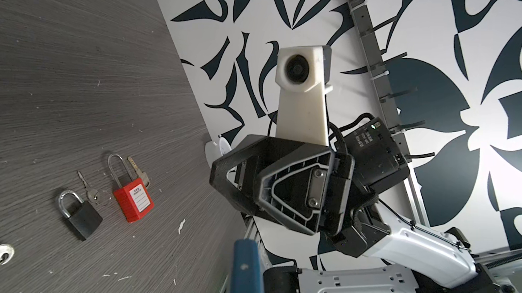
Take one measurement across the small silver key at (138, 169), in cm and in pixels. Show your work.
Physical size ≈ 5.1 cm
Opposite edges: (129, 156), (149, 185)
Apparent size = sqrt((149 - 129)^2 + (185 - 156)^2) = 35 px
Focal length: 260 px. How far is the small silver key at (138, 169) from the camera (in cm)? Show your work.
Distance = focal length * physical size / apparent size = 260 * 5.1 / 35 = 37.9 cm
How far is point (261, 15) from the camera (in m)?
0.671
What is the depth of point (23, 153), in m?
0.252
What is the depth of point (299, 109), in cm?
21.7
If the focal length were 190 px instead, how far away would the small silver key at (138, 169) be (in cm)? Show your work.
Distance = focal length * physical size / apparent size = 190 * 5.1 / 35 = 27.7 cm
